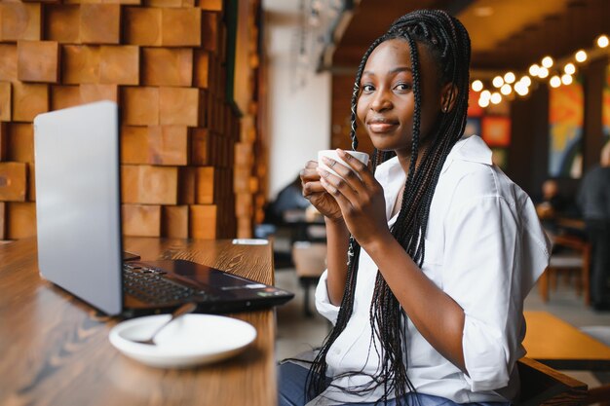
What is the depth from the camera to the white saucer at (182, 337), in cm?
75.6
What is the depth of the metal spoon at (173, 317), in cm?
78.6
